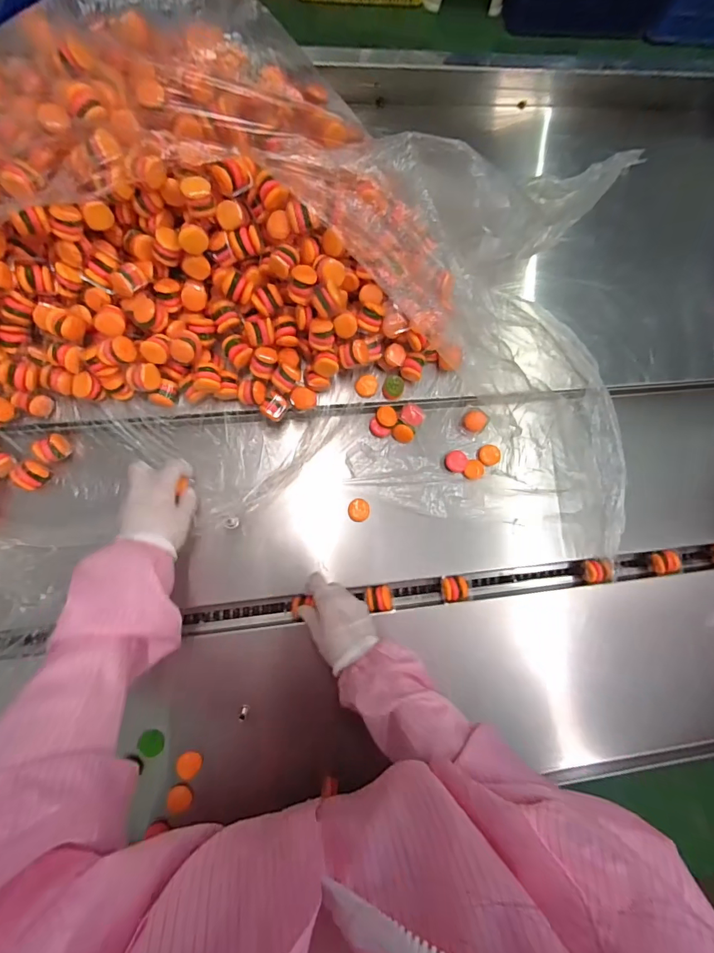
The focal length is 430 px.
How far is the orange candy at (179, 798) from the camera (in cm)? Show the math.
Edges: (177, 784), (177, 815)
Actual size: about 3.6 cm
Size in the image = 815 - 784 = 31 px
Depth = focal length * actual size / size in the image = 430 * 3.6 / 31 = 49.9 cm
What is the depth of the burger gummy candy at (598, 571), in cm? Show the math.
Edges: (582, 572), (614, 572)
Actual size: about 4.4 cm
Size in the image = 614 - 582 = 32 px
Depth = focal length * actual size / size in the image = 430 * 4.4 / 32 = 59.1 cm
